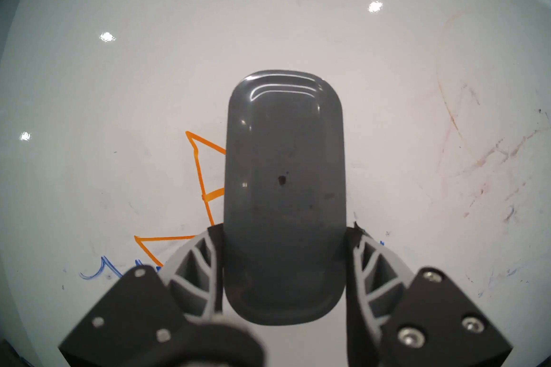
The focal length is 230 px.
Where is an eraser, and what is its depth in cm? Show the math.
Pixel: (282, 189)
Endpoints: (284, 70), (284, 325)
Apparent span = 325 − 70 = 255 px
Real span ≈ 12.8 cm
Depth = focal length × real span / apparent span = 230 × 12.8 / 255 = 11.5 cm
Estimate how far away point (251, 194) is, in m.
0.11
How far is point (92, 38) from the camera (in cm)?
17.0
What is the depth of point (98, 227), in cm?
16.8
